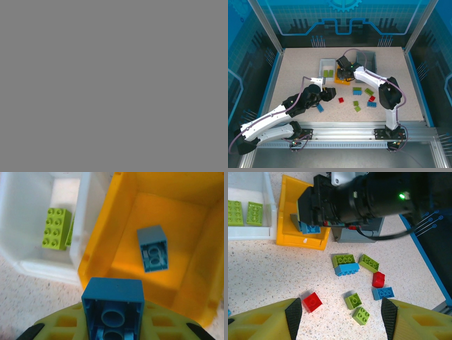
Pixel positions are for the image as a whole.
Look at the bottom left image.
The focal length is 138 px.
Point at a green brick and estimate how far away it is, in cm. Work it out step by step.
Pixel: (56, 228)
Edge pixels: (53, 249), (60, 208)
Size in the image = sqrt((60 - 53)^2 + (249 - 208)^2) = 42 px
Real size: about 6.2 cm
Depth = focal length * real size / size in the image = 138 * 6.2 / 42 = 20.4 cm
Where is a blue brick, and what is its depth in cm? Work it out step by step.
Pixel: (113, 306)
Edge pixels: (83, 308), (143, 308)
Size in the image = 143 - 83 = 60 px
Real size: about 3.0 cm
Depth = focal length * real size / size in the image = 138 * 3.0 / 60 = 6.9 cm
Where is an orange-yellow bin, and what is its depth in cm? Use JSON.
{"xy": [105, 217], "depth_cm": 13.1}
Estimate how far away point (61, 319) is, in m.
0.068
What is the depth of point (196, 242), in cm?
17.6
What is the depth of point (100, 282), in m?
0.081
